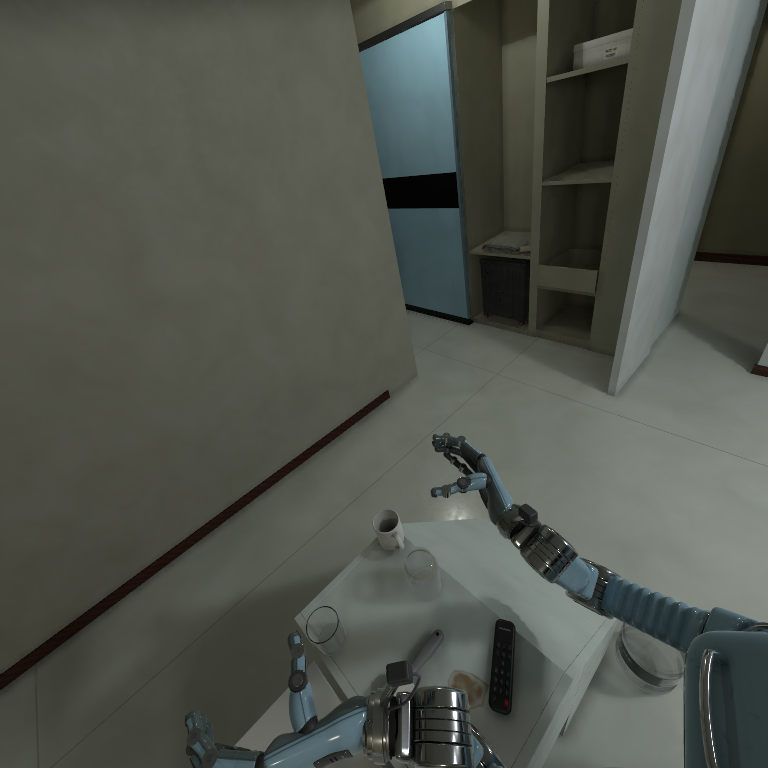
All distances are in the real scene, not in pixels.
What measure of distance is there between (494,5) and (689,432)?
3183mm

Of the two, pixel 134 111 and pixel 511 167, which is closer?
pixel 134 111

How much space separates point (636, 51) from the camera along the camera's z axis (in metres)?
1.897

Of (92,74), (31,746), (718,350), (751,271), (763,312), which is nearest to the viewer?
(92,74)

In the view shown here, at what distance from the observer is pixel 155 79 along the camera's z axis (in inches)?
57.22

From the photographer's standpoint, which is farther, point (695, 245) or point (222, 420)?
point (695, 245)

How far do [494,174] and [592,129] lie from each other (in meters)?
0.773

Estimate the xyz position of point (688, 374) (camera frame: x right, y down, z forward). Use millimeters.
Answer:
(2098, -65, 2528)

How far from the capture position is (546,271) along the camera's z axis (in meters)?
2.855

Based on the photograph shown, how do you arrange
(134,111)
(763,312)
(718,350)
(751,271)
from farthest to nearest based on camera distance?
(751,271) → (763,312) → (718,350) → (134,111)

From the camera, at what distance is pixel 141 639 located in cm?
182.7

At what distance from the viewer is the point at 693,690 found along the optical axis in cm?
34.5

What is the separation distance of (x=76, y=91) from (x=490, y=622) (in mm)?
2171

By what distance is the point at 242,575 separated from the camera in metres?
1.994

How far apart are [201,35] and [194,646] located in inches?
106.11

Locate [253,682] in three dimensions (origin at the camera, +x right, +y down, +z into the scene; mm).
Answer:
(-562, 1286, 1581)

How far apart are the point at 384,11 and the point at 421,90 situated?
62.1cm

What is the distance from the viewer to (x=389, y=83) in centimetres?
293.8

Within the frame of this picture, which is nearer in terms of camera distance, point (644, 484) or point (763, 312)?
point (644, 484)

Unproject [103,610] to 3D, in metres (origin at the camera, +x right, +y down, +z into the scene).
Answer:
(-1.511, 1.220, 1.976)

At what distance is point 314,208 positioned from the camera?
206.5cm

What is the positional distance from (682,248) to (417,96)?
2.230 m

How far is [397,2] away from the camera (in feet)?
8.629
